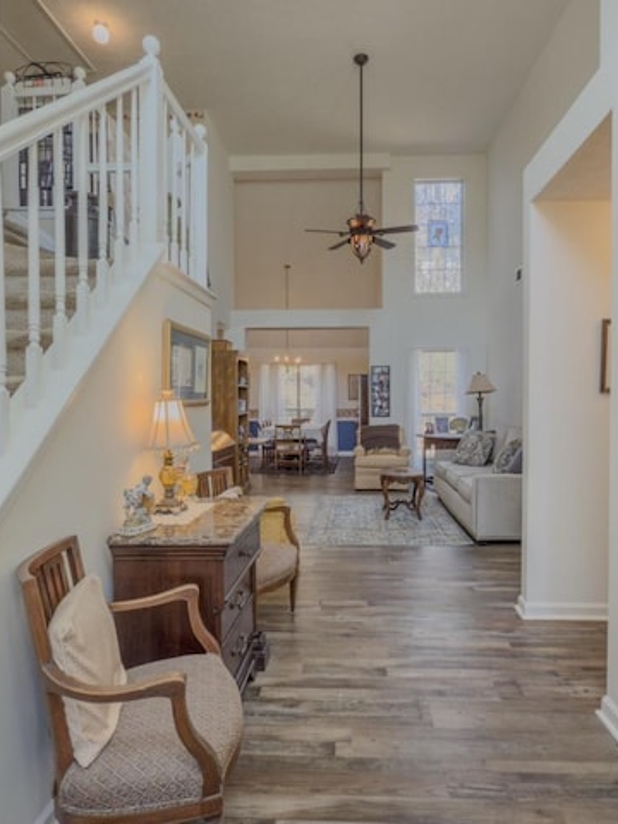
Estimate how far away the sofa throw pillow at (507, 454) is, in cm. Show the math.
Opposite edges: (514, 438), (514, 473)
Real span ≈ 35.1 cm
Span in the image = 473 - 438 = 35 px
Focal length ≈ 520 px
Depth = focal length * real span / span in the image = 520 * 35.1 / 35 = 521.5 cm
